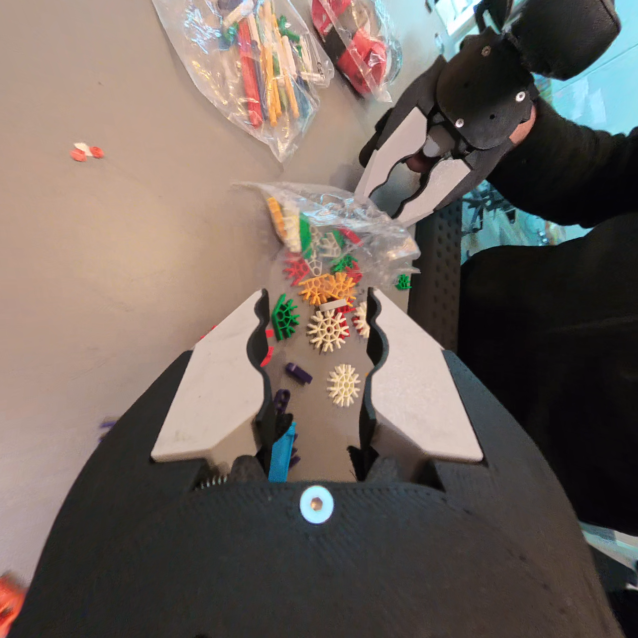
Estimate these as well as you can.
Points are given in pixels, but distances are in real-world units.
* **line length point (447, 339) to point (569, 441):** 0.151 metres
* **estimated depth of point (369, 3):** 0.271 metres
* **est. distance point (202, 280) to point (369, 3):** 0.333 metres
